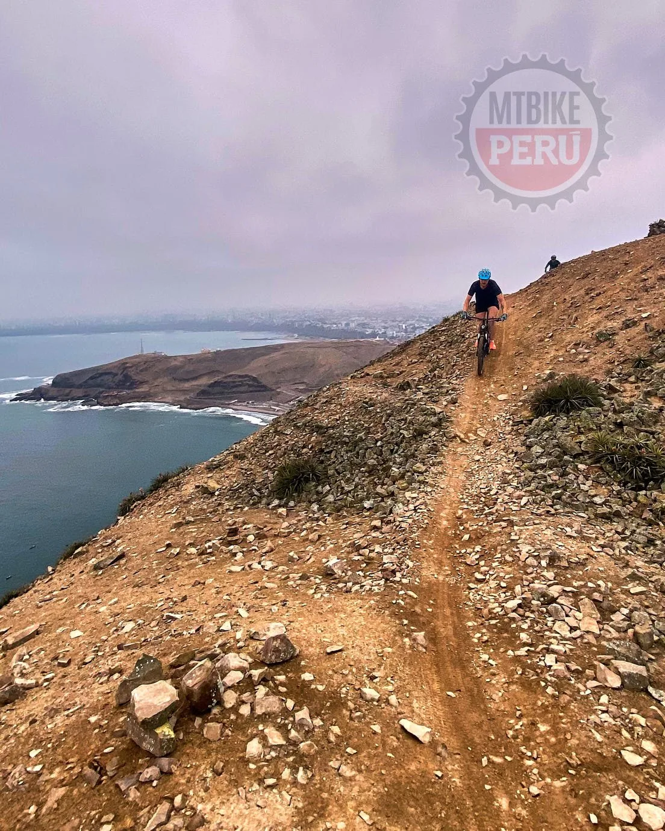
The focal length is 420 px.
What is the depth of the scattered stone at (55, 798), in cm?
383.2
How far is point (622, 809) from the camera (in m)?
3.367
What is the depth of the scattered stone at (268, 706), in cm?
450.8
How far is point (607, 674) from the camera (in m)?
4.605
